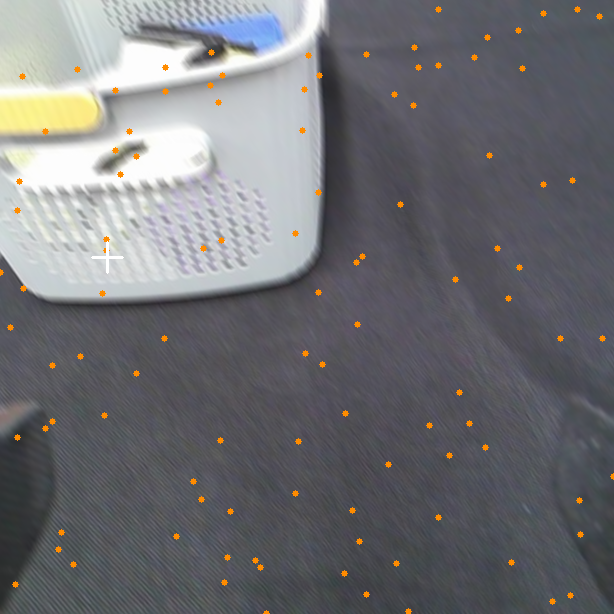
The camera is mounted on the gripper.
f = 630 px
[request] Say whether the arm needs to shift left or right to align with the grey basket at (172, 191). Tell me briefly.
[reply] Hmm, left.
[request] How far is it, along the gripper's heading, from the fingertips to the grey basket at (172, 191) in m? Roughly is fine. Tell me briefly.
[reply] Approx. 0.27m.
